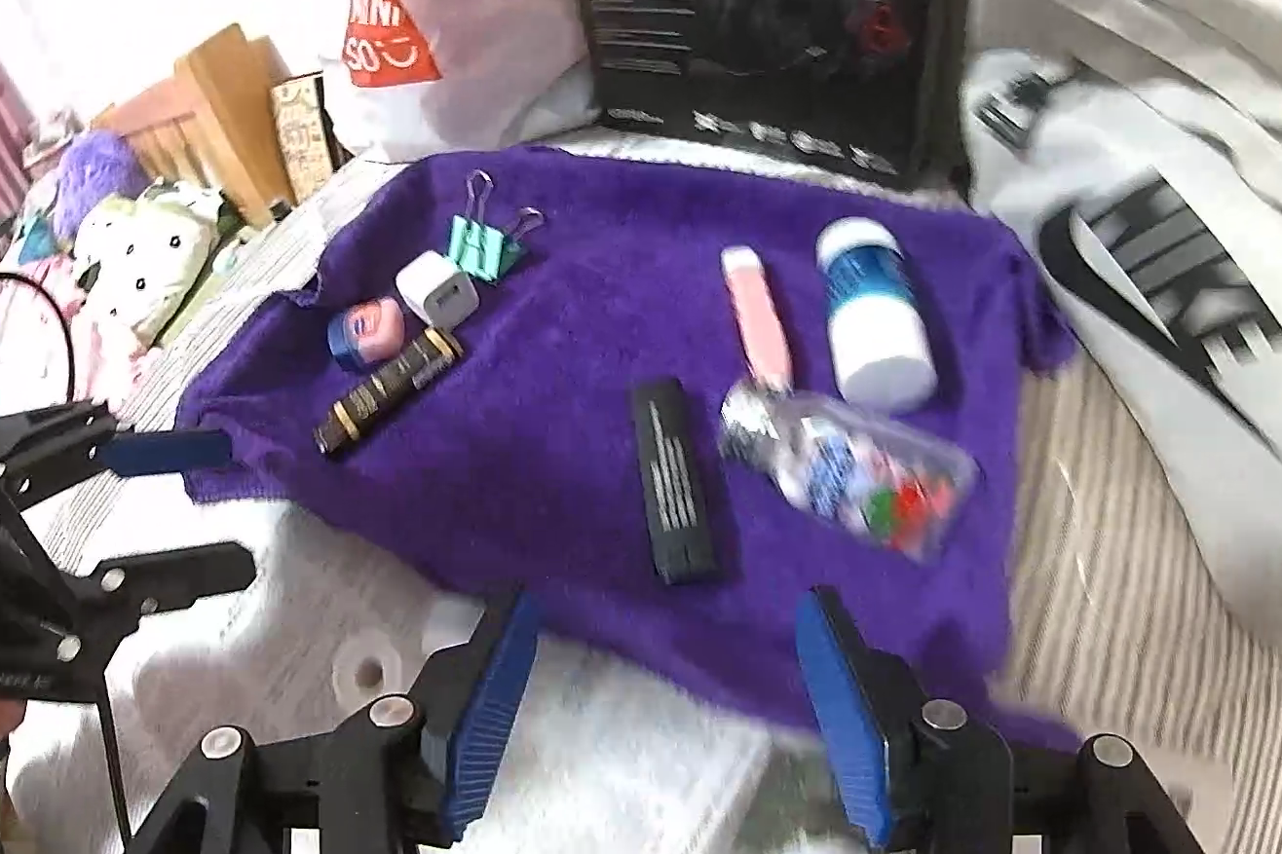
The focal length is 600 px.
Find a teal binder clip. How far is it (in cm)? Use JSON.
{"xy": [484, 247], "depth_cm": 27.9}
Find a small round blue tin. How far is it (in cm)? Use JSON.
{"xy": [367, 333], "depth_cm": 25.3}
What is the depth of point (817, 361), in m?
0.23
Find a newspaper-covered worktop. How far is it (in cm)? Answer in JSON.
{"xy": [676, 805], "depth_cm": 15.7}
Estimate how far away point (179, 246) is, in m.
0.75
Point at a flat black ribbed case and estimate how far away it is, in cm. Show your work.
Pixel: (676, 479)
Opposite edges: (642, 489), (699, 477)
Size in the image = sqrt((699 - 642)^2 + (489 - 477)^2) = 58 px
Real size: about 2.0 cm
Distance from the camera = focal length * real size / size in the image = 600 * 2.0 / 58 = 20.7 cm
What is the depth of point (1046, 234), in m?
0.21
